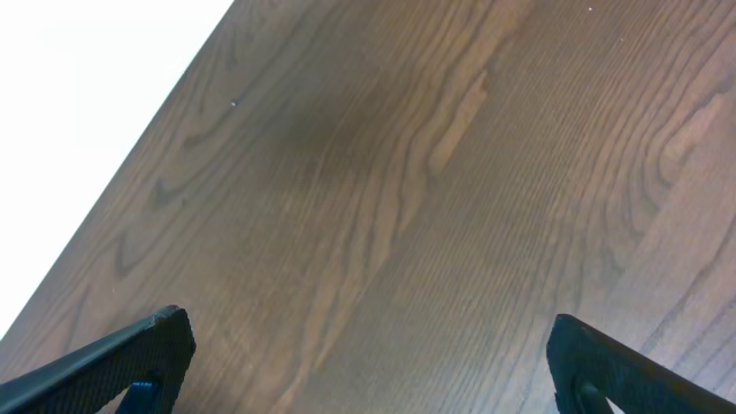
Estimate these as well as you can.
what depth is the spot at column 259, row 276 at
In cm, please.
39.7
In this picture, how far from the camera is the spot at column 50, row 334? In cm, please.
44.9
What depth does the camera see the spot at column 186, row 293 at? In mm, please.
414
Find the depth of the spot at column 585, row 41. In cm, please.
36.4
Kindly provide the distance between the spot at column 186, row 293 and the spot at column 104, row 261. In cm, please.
13.0
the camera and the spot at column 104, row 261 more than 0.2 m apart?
Yes
